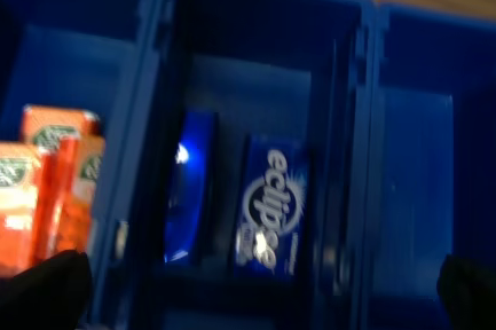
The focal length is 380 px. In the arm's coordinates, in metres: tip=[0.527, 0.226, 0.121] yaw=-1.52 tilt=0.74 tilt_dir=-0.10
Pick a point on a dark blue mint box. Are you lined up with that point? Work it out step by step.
Dark blue mint box: pixel (272, 209)
Where the gripper would land if lowered vertically: (242, 239)
Gap right in the picture ≈ 0.016 m
Gap up in the picture ≈ 0.016 m
Picture right, in the arm's axes = (cos(yaw), sin(yaw)) = (cos(-1.52), sin(-1.52)) = (0.051, -0.999)
Picture up, in the arm's axes = (-sin(yaw), cos(yaw)) = (0.999, 0.051)
Move = gap right × picture right + gap up × picture up = 0.016 × (0.051, -0.999) + 0.016 × (0.999, 0.051) = (0.017, -0.015) m
New position = tip + move = (0.527, 0.226) + (0.017, -0.015) = (0.544, 0.211) m
Length of the move = √(0.017² + (-0.015)²) = 0.023 m
Lined up (within 0.02 m)? 0.023 ≥ 0.02, so no
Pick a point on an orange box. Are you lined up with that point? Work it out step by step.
Orange box: pixel (7, 165)
Where the gripper would land if lowered vertically: (242, 239)
Gap right in the picture ≈ -0.118 m
Gap up in the picture ≈ 0.032 m
Picture right, in the arm's axes = (cos(yaw), sin(yaw)) = (cos(-1.52), sin(-1.52)) = (0.051, -0.999)
Picture up, in the arm's axes = (-sin(yaw), cos(yaw)) = (0.999, 0.051)
Move = gap right × picture right + gap up × picture up = -0.118 × (0.051, -0.999) + 0.032 × (0.999, 0.051) = (0.026, 0.120) m
New position = tip + move = (0.527, 0.226) + (0.026, 0.120) = (0.553, 0.346) m
Length of the move = √(0.026² + 0.120²) = 0.123 m
Lined up (within 0.02 m)? 0.123 ≥ 0.02, so no
